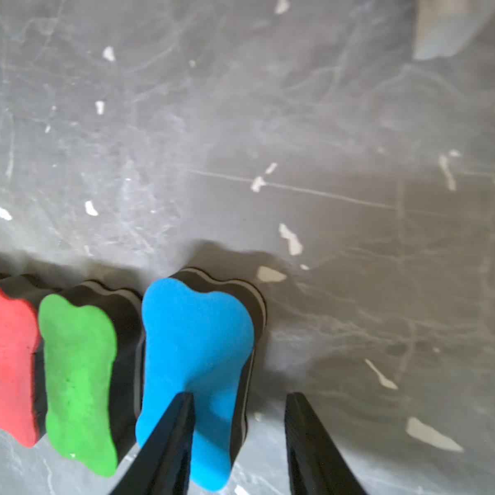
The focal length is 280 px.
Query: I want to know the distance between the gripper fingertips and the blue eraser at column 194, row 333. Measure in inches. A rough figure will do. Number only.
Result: 1
